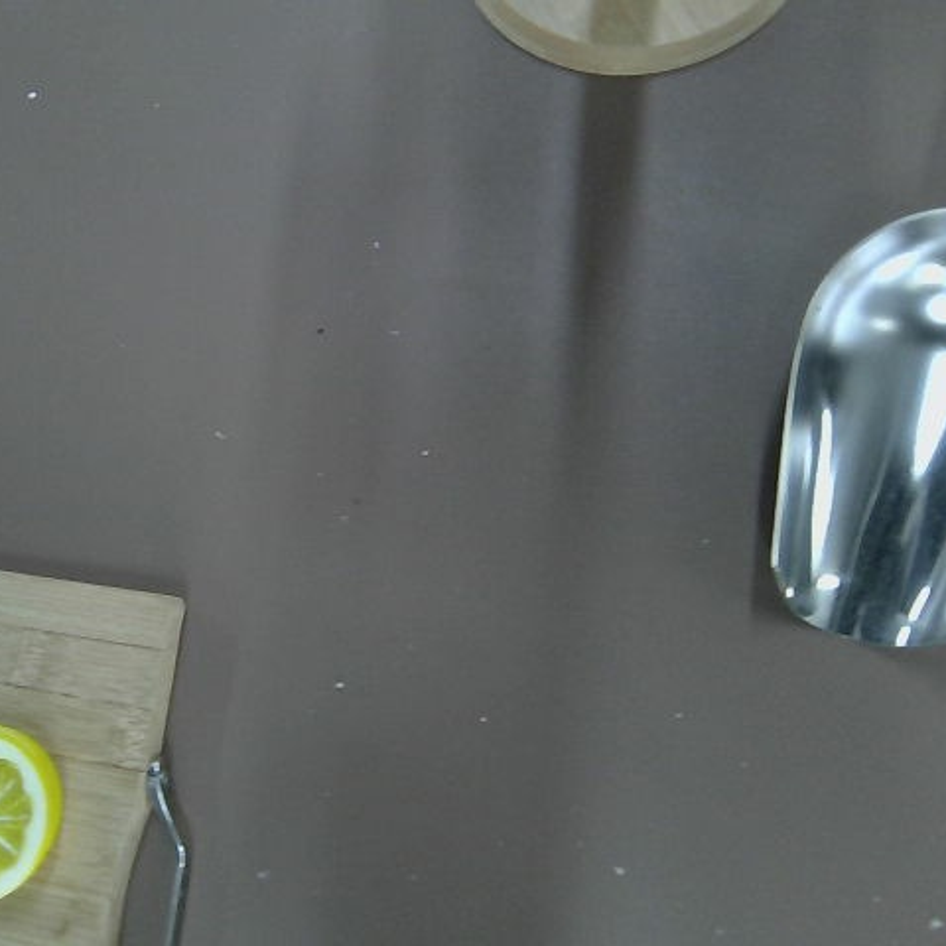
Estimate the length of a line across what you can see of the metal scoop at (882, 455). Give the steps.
Physical span ~ 14.0 cm
Opposite edges: (882, 229), (882, 643)
Apparent span = 643 - 229 = 414 px
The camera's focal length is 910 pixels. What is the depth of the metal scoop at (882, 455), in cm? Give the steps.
Depth = focal length * physical span / apparent span = 910 * 14.0 / 414 = 30.8 cm
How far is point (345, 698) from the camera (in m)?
0.35
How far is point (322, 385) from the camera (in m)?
0.38
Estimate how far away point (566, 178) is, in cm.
37.7
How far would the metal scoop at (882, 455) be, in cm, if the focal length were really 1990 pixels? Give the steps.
Depth = focal length * physical span / apparent span = 1990 * 14.0 / 414 = 67.3 cm
